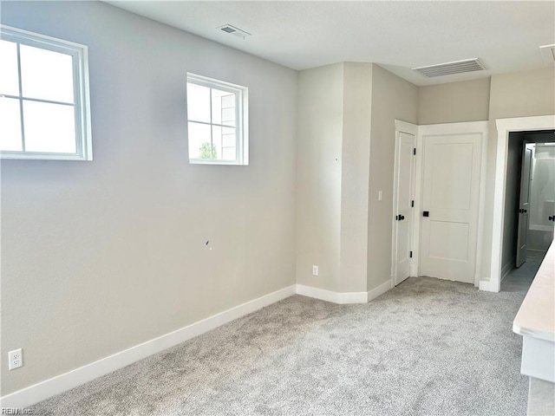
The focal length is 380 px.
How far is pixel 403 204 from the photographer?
4.97 metres

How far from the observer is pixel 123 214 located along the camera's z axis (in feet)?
9.19

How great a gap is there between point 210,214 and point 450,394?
2.31m

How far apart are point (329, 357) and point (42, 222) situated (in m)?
2.26

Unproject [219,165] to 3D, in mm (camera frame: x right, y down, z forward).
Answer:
(-535, -398, 3502)

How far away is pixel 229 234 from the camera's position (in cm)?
365

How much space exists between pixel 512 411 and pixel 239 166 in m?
2.81

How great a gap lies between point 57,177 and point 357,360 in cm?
251

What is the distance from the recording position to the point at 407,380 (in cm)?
264

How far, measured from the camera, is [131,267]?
2875mm

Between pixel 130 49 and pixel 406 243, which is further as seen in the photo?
pixel 406 243

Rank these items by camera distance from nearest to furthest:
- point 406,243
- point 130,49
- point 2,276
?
point 2,276 → point 130,49 → point 406,243

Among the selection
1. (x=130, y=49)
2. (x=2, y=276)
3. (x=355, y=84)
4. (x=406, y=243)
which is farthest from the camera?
(x=406, y=243)

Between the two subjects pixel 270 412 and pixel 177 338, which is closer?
pixel 270 412

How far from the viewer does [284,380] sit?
2.64 metres

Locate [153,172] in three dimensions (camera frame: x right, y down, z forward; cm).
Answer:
(-98, -28, 297)

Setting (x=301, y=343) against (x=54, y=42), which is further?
(x=301, y=343)

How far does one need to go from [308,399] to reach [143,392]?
3.57 feet

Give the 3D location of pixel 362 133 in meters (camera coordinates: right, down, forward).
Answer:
(0.92, -0.82, 4.11)

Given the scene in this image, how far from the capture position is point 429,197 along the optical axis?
5191 millimetres

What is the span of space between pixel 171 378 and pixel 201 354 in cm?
38

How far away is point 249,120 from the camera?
379cm

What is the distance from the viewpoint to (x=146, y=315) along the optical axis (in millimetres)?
2992
